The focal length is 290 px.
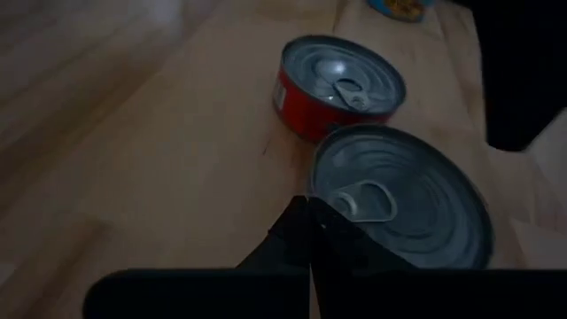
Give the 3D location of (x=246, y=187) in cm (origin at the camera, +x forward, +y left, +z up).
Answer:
(15.3, 2.1, -1.4)

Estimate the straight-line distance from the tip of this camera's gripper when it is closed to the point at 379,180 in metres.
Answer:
0.043

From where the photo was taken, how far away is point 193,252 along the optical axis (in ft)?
0.412

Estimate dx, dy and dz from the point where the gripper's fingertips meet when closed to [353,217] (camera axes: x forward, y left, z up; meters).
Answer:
(0.010, -0.018, -0.004)

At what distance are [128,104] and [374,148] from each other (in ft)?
0.477

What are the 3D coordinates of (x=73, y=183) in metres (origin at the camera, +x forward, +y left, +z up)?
(0.134, 0.100, -0.010)

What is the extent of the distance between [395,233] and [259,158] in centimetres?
8.4

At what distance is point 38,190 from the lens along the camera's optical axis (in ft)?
0.421

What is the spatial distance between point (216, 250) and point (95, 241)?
0.165 feet

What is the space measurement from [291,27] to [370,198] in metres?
0.219

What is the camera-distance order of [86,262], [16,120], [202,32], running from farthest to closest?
[202,32] > [16,120] > [86,262]

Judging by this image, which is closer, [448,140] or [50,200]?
[50,200]

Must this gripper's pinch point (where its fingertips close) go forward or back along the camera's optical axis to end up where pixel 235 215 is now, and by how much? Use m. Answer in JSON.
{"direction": "forward", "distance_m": 0.031}

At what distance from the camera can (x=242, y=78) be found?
0.214 meters

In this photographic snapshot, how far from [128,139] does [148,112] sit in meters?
0.023

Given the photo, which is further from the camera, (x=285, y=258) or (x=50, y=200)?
(x=50, y=200)

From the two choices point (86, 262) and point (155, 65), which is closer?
point (86, 262)

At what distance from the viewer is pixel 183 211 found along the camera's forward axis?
0.137 meters

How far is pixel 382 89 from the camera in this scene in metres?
0.182

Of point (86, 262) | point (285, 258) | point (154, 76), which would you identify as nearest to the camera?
point (285, 258)

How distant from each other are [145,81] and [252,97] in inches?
2.81

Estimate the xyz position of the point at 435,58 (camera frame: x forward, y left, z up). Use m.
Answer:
(0.309, -0.162, 0.112)

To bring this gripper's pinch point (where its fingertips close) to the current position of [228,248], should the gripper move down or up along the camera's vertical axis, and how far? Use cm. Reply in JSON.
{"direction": "down", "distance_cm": 2.0}

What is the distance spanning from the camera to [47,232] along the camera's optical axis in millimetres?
118

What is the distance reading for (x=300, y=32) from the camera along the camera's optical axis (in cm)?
28.1

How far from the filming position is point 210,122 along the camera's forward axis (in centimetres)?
17.8

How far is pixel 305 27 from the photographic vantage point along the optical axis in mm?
291
